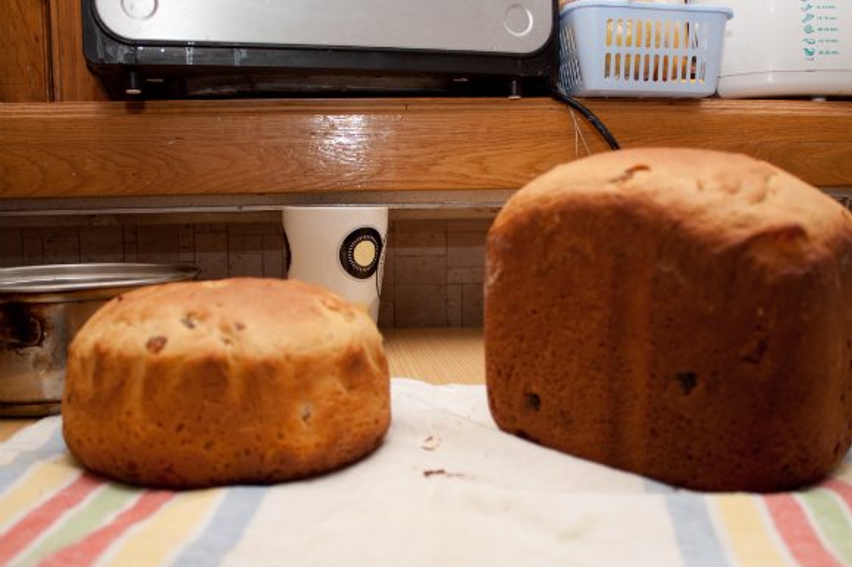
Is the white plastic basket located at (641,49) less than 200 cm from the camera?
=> Yes.
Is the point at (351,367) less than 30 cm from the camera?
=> No.
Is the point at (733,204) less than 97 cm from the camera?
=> Yes.
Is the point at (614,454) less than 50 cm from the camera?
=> No.
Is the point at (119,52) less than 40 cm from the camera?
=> No.
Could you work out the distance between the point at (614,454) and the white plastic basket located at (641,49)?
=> 17.2 in
